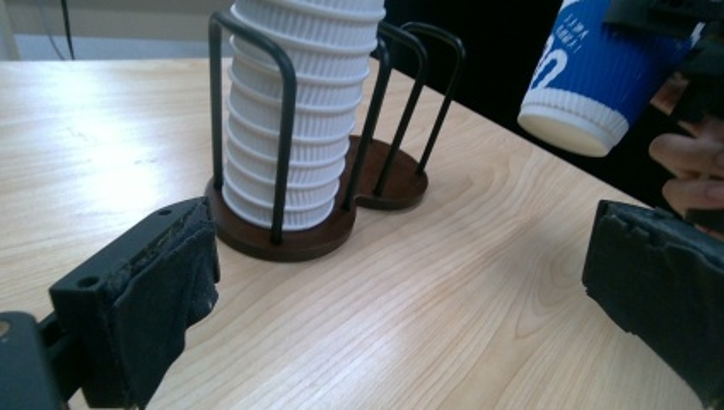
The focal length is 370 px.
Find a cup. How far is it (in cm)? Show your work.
Pixel: (607, 64)
Endpoints: (542, 55), (648, 103)
Span in pixels = √((648 − 542)² + (103 − 55)²) = 116 px
Physical span ≈ 6.2 cm
Distance = focal length × physical span / span in pixels = 370 × 6.2 / 116 = 19.8 cm
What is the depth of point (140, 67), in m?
0.41
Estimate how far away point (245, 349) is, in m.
0.18
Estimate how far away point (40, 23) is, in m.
1.13
